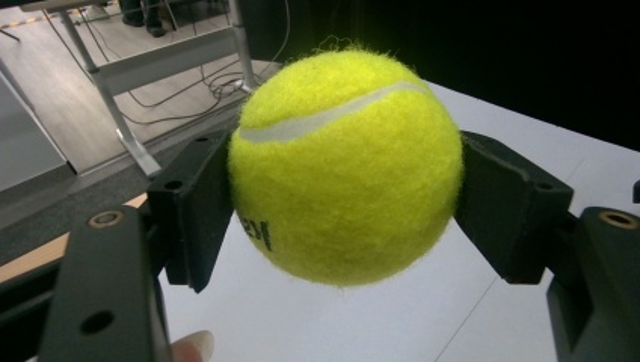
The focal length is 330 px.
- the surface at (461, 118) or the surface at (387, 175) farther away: the surface at (461, 118)
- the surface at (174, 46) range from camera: 167cm
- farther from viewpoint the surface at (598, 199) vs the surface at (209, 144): the surface at (598, 199)
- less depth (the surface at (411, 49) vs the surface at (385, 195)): the surface at (385, 195)
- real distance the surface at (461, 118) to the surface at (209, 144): 51cm
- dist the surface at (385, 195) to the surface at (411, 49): 152cm
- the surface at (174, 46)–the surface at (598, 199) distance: 183cm
